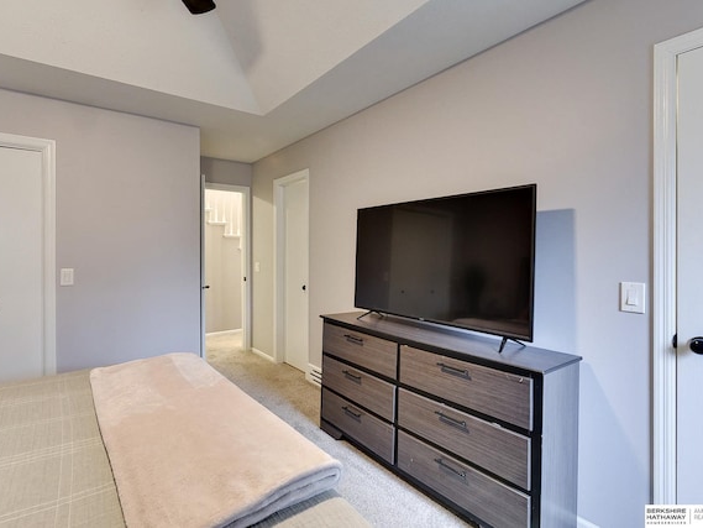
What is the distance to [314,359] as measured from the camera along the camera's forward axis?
12.2 feet

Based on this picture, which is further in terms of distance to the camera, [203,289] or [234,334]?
[234,334]

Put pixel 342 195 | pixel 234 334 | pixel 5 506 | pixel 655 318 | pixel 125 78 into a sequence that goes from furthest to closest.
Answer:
pixel 234 334 > pixel 342 195 > pixel 125 78 > pixel 655 318 > pixel 5 506

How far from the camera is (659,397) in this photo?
5.06 feet

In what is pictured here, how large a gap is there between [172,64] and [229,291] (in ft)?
12.7

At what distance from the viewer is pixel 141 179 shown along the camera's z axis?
3.09m

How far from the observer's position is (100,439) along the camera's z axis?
4.02ft

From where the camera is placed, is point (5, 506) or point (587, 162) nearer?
point (5, 506)

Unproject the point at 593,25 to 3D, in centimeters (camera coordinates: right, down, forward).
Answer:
(109, -108, 174)

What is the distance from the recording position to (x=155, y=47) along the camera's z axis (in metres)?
2.46

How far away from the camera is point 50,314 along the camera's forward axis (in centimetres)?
272

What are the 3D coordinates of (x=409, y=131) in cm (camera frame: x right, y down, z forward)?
(40, -92, 264)

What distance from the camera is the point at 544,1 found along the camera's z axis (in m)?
1.75

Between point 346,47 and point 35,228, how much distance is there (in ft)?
8.38

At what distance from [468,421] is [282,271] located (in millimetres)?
2946

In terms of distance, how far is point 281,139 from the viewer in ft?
12.4

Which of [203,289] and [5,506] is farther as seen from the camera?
[203,289]

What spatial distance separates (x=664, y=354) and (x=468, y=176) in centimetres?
127

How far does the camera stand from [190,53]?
102 inches

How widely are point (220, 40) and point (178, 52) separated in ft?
1.01

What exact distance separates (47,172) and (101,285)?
91 cm

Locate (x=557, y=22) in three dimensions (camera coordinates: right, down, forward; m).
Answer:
(0.99, -1.16, 1.85)

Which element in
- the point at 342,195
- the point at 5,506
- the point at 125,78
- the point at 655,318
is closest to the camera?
the point at 5,506
